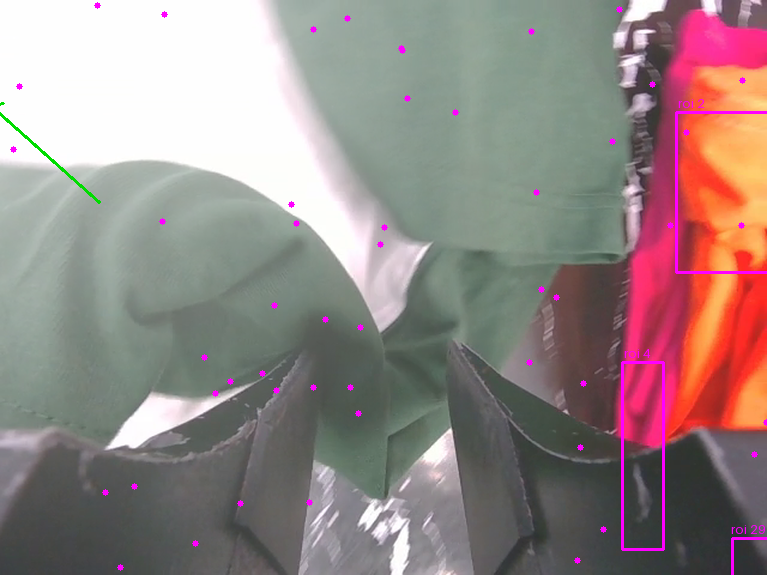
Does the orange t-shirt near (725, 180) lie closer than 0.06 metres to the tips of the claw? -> No.
